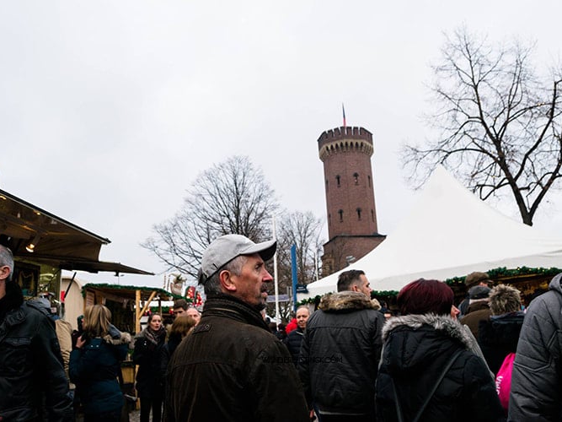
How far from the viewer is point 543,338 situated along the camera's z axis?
209 centimetres

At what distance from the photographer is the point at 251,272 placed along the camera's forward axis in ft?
6.34

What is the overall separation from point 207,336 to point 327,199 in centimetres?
5211

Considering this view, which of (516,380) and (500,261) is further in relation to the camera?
(500,261)

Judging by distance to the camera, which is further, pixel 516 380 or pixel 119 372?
pixel 119 372

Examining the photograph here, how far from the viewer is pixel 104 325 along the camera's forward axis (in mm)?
4599

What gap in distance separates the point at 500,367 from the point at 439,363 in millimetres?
1207

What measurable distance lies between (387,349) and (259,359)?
3.45 ft

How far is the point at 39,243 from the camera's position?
21.2 ft

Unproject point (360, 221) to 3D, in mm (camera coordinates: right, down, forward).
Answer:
(9024, 1202, 51022)

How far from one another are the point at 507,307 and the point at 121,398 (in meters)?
3.69

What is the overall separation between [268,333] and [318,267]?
1566 inches

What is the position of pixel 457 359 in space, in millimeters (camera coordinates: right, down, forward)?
(858, 724, 2181)

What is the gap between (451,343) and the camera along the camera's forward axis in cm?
222

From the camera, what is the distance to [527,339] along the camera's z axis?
215 centimetres

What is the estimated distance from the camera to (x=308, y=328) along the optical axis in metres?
4.00

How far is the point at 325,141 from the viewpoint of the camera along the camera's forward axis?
177 feet

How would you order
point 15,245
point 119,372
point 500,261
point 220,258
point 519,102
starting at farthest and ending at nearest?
point 519,102, point 500,261, point 15,245, point 119,372, point 220,258

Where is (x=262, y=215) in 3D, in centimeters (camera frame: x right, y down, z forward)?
(-121, 31, 2934)

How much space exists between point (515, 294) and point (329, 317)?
4.74 ft

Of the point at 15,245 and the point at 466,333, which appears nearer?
the point at 466,333

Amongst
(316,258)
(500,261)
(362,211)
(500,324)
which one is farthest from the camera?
(362,211)

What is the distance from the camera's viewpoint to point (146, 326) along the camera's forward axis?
6.31 metres
